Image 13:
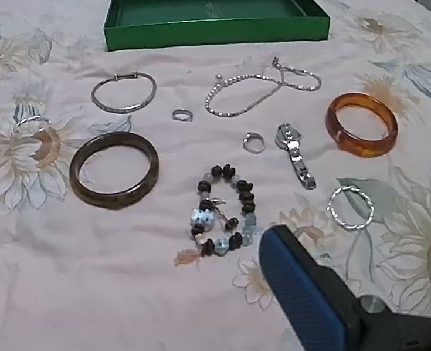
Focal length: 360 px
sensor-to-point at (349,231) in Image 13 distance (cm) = 26
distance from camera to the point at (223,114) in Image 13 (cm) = 34
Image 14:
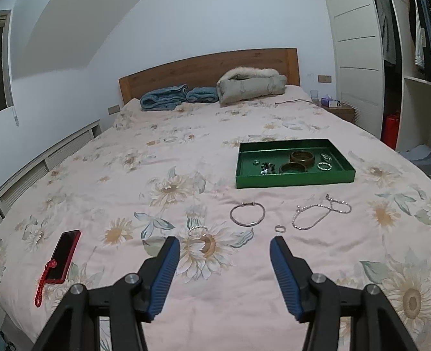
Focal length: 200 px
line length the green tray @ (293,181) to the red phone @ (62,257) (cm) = 57
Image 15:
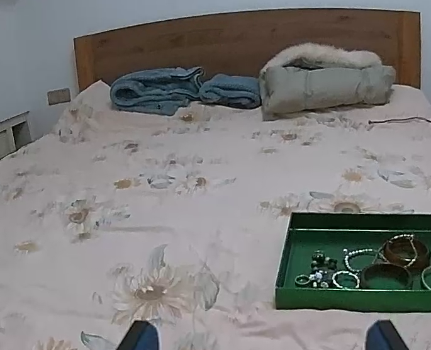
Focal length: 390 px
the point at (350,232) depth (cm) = 61
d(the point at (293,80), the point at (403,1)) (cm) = 88
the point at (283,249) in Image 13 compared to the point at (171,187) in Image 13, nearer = point at (283,249) in Image 13
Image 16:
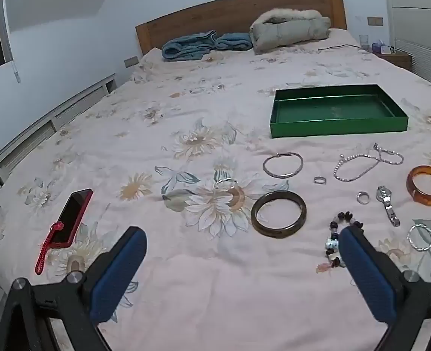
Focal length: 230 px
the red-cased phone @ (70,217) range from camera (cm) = 42
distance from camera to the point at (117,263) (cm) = 8
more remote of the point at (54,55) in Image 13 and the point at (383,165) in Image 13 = point at (54,55) in Image 13
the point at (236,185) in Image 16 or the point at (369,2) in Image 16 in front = point at (236,185) in Image 16
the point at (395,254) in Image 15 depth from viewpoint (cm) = 51
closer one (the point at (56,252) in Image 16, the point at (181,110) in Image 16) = point at (56,252) in Image 16
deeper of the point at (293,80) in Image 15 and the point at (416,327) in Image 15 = point at (293,80) in Image 15
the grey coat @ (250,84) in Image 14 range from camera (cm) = 137
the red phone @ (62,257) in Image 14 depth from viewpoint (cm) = 33
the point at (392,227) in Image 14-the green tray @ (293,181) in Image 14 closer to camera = point at (392,227) in Image 14
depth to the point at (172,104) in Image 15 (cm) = 169
